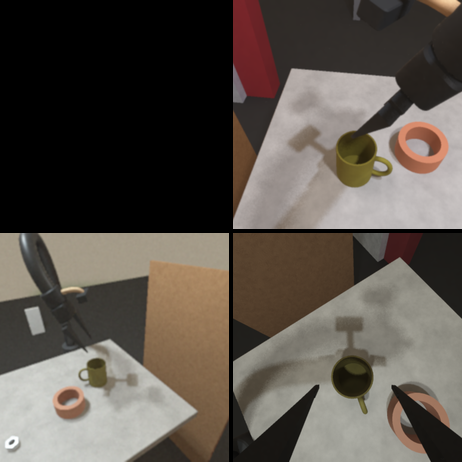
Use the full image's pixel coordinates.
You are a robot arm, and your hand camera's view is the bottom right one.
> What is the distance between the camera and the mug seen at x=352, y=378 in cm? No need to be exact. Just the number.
33
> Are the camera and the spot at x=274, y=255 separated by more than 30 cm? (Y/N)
Y
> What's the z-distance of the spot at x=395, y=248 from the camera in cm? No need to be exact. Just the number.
116
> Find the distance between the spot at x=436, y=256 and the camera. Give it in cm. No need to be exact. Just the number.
132
